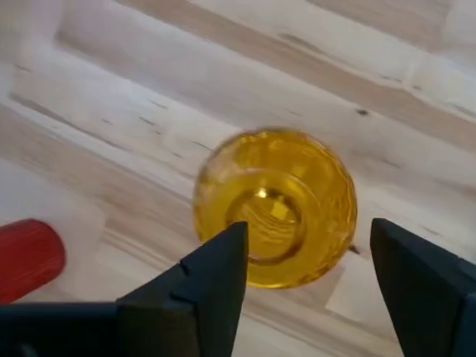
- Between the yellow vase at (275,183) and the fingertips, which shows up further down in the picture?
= the fingertips
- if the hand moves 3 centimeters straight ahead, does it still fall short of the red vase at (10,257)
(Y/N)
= Y
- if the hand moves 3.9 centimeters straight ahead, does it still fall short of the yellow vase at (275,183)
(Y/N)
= N
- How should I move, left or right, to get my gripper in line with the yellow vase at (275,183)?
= left
